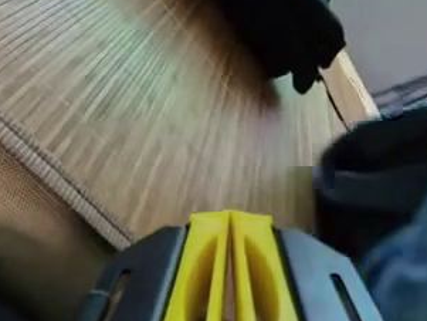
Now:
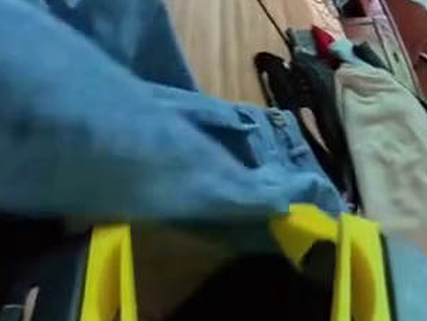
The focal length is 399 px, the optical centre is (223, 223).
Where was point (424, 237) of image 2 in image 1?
out of view
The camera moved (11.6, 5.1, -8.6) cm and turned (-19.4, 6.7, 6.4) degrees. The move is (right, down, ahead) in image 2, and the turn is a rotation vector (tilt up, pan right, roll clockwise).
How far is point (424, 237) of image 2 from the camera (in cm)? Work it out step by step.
Same point in image 1: out of view, so can't triangulate
Depth: about 105.4 cm
